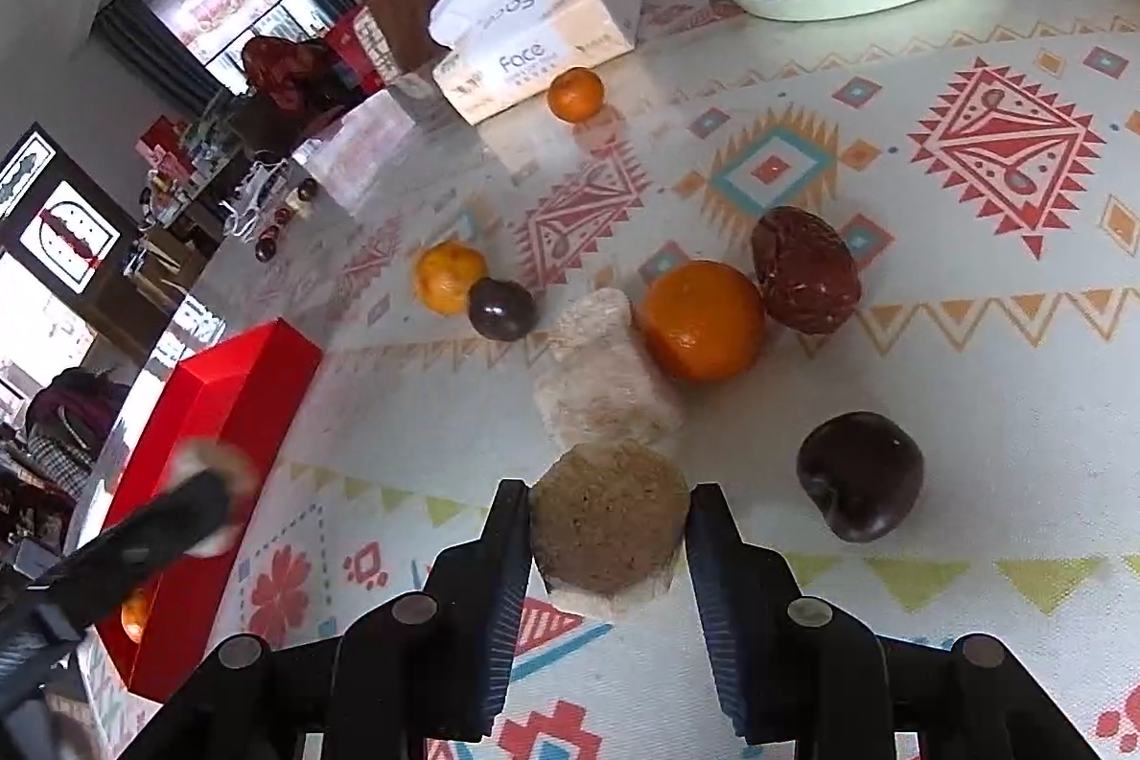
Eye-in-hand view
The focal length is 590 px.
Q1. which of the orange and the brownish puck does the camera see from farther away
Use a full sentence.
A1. Checking the orange against the brownish puck, the farther from the camera turns out to be the orange.

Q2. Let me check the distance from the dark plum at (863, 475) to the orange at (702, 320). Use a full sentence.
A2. A straight line from the dark plum to the orange would be 6.1 cm long.

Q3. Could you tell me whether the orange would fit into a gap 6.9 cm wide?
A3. Yep

